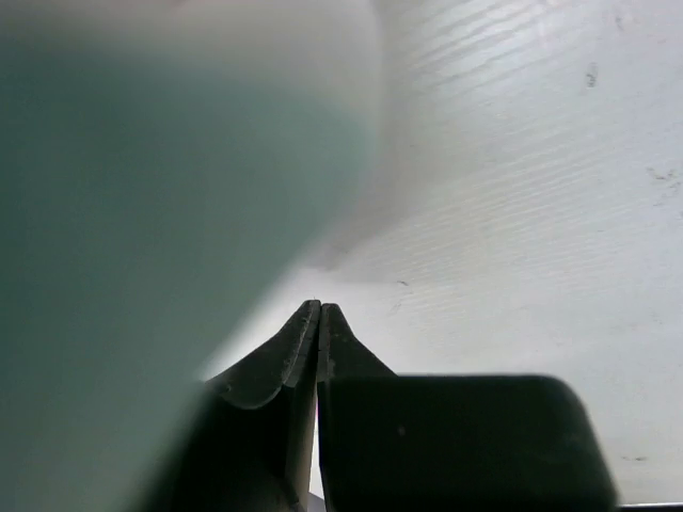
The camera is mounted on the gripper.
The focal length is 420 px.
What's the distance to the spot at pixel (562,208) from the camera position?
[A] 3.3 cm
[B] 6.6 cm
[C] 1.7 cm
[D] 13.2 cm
D
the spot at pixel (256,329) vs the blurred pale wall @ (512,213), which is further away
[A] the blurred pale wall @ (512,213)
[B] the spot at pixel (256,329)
B
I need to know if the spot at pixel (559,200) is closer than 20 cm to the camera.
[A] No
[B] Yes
B
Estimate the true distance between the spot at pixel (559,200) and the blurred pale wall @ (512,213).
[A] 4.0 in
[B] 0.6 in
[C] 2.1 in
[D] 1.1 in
B
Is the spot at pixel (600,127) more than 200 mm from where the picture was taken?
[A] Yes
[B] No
B
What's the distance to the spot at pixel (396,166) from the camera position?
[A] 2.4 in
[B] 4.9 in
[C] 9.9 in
B
